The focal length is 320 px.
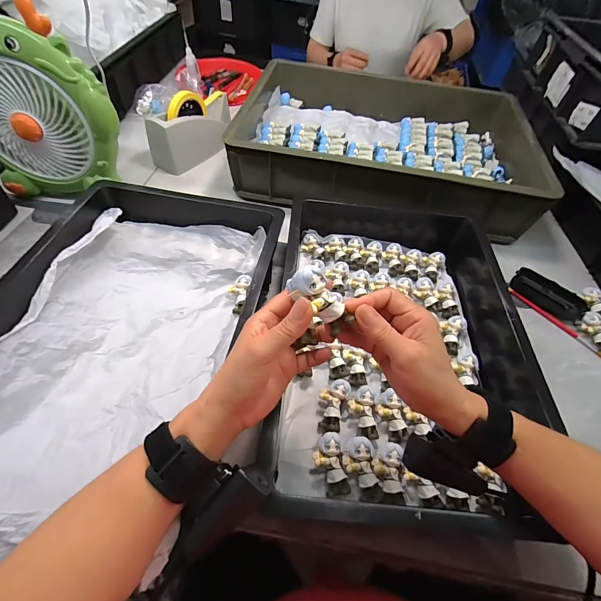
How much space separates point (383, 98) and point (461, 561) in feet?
2.832

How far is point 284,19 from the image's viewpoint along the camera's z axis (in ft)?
5.346

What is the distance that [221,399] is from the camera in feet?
0.760

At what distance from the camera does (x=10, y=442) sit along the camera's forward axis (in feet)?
1.080

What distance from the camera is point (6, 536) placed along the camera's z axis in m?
0.232

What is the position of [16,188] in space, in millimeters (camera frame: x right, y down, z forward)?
(-479, -190, 541)

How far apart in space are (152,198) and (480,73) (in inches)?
65.93

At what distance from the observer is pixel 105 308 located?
43.1 centimetres

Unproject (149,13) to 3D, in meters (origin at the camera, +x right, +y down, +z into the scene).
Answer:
(-0.396, -0.755, 0.841)

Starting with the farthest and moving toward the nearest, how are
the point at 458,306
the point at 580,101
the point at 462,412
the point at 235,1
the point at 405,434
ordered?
1. the point at 235,1
2. the point at 580,101
3. the point at 458,306
4. the point at 405,434
5. the point at 462,412

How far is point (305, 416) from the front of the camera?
390 millimetres

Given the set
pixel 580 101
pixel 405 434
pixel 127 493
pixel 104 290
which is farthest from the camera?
pixel 580 101

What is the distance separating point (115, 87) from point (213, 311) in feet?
1.926

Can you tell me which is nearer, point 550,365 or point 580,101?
point 550,365

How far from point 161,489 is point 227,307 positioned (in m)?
0.291

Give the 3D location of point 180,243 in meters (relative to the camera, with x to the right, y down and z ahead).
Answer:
(-0.187, -0.090, 0.499)

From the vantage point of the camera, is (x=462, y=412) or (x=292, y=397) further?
(x=292, y=397)

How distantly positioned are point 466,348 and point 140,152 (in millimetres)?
755

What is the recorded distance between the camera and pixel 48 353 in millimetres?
374

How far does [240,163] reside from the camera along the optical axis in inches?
22.59

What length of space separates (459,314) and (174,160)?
0.587 metres

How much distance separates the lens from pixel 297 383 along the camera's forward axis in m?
0.412

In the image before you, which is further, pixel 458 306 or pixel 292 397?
pixel 458 306
